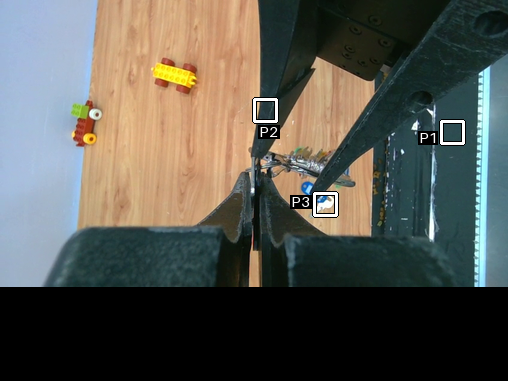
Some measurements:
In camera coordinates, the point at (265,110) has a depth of 13.3 cm.
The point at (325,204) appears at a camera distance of 44.5 cm.
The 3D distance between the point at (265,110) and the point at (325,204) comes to 35.3 cm.
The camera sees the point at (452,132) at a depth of 38.3 cm.
